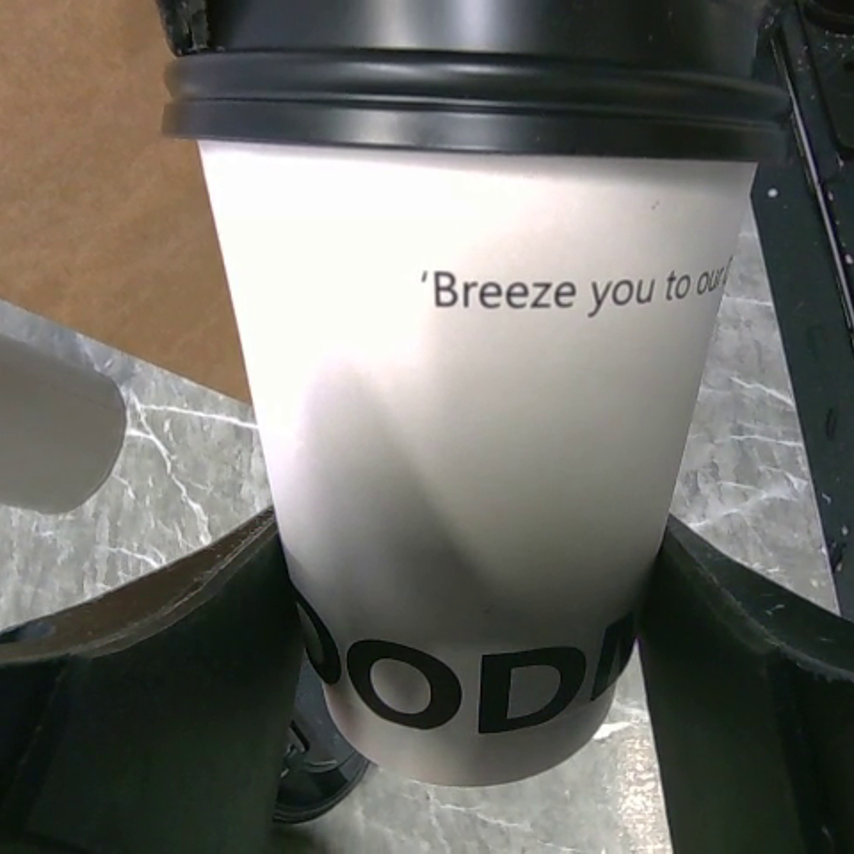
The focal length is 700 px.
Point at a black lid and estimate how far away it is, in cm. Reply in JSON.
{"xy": [589, 79], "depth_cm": 6.5}
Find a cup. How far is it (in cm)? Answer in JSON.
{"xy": [479, 203], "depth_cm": 7.0}
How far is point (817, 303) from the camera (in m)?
0.35
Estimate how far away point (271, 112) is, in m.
0.07
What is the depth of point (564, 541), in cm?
9.6
